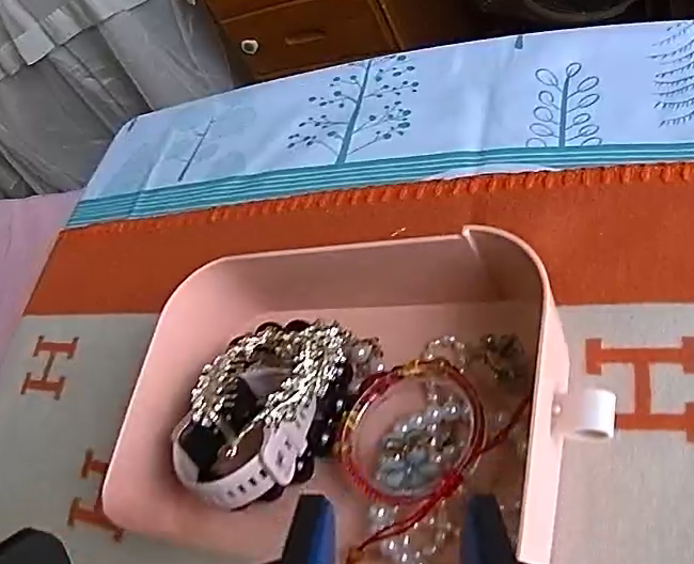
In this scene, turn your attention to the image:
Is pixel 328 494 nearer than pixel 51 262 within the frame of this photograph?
Yes

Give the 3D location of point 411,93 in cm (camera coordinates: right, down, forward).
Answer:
(3.8, -11.6, 38.8)

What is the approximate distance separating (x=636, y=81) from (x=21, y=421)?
16.45 inches

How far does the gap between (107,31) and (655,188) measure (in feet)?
3.75

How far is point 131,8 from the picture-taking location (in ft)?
3.80

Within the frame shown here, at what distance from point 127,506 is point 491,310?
0.582 ft

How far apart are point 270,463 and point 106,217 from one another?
29.2 cm

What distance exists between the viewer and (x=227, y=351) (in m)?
0.29

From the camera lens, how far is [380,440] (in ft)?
0.84

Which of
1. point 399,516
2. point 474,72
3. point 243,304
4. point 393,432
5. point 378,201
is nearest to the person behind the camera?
point 399,516

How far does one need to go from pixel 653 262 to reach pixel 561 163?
0.08m

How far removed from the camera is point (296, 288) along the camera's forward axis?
301 millimetres

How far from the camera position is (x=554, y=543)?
210 millimetres

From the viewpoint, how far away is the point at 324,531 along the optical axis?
0.347ft

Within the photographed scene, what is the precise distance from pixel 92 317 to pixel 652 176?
1.096 feet

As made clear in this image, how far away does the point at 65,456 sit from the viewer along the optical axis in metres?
0.34

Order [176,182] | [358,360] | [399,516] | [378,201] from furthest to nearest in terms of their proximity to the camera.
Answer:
[176,182] > [378,201] > [358,360] > [399,516]

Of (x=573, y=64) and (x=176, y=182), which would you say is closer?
(x=573, y=64)

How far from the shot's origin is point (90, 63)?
49.14 inches

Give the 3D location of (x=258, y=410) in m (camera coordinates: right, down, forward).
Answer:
(-0.035, 0.050, 0.251)

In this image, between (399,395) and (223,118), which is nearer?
(399,395)

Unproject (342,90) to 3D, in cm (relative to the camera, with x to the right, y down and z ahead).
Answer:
(-0.4, -12.7, 42.2)

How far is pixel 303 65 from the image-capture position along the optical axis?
4.121 ft
